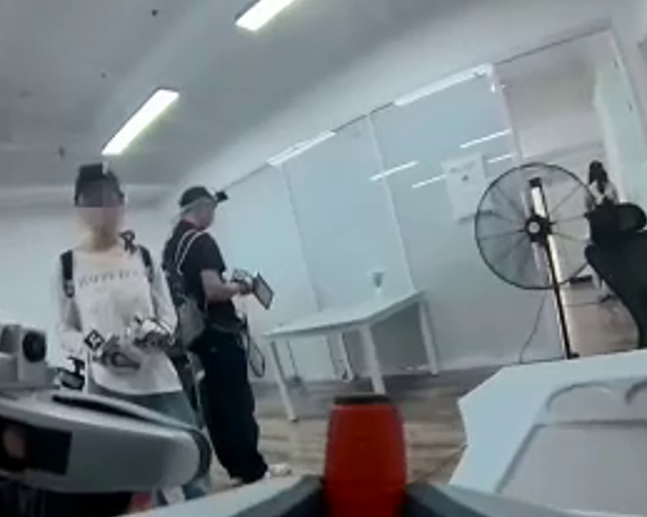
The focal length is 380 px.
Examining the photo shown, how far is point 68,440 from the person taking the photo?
0.129m

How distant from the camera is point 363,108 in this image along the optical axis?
3361 millimetres

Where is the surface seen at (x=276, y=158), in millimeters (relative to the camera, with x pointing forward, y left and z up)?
(4033, 516, 1080)

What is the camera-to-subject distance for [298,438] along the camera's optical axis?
2.628 m

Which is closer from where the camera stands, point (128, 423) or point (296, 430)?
point (128, 423)

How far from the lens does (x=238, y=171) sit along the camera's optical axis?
439.8 cm

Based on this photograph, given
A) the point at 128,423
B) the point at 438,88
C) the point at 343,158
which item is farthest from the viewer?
the point at 343,158

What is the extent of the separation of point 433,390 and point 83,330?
2.496 metres

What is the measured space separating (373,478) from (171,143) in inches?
222.85

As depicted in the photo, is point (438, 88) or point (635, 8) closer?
point (635, 8)

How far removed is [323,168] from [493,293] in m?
1.992

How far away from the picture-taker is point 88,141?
4603 millimetres

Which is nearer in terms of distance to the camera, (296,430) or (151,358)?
(151,358)

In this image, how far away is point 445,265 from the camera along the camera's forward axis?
10.073 ft

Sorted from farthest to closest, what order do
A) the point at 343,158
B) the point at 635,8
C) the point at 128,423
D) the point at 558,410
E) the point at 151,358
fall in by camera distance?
1. the point at 343,158
2. the point at 635,8
3. the point at 151,358
4. the point at 558,410
5. the point at 128,423

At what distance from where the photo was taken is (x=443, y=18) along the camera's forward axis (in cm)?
282.2

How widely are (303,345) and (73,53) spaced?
398.3 cm

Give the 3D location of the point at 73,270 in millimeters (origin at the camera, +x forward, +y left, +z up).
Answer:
(1347, 976, -33)

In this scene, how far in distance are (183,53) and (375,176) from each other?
243.5 centimetres

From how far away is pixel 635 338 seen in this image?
2510mm

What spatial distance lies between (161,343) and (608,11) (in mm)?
3523

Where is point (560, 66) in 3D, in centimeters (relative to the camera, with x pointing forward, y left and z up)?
(268.4, -196.6, 168.7)

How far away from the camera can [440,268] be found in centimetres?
309.5
